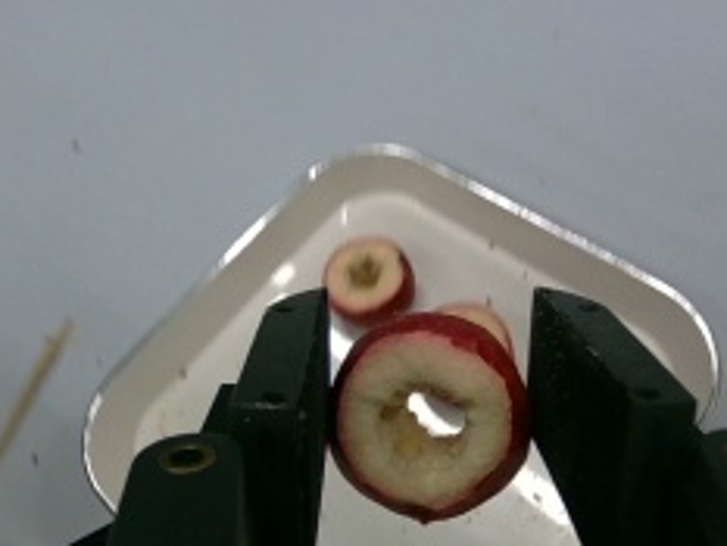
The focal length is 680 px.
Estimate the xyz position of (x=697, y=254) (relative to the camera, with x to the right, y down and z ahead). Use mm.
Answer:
(106, -6, 213)

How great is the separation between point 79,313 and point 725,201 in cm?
23.5

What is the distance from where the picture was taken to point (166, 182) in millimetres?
288

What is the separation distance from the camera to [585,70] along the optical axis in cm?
26.3

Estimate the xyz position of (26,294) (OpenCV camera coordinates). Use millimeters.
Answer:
(-136, 9, 274)

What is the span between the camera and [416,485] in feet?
0.267

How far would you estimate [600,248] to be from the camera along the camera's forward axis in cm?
22.2

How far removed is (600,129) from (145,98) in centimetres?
20.4

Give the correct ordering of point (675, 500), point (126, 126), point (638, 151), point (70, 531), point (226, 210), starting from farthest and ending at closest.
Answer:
1. point (126, 126)
2. point (226, 210)
3. point (638, 151)
4. point (70, 531)
5. point (675, 500)

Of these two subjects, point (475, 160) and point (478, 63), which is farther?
point (478, 63)

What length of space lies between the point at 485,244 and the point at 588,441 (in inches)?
6.17

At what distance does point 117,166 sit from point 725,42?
0.251m

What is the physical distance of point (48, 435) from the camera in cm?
23.7

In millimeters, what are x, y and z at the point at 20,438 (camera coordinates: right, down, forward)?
(-122, 59, 239)

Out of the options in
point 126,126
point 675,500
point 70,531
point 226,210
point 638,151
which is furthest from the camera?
point 126,126

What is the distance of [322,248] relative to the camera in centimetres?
24.7

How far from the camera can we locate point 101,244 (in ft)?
0.914

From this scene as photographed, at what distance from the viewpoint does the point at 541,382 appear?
0.091 m

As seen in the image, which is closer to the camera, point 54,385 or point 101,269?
point 54,385

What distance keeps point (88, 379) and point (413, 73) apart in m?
0.176

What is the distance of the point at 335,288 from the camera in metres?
0.214

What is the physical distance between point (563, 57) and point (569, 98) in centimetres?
2.2

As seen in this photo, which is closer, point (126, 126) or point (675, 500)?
point (675, 500)
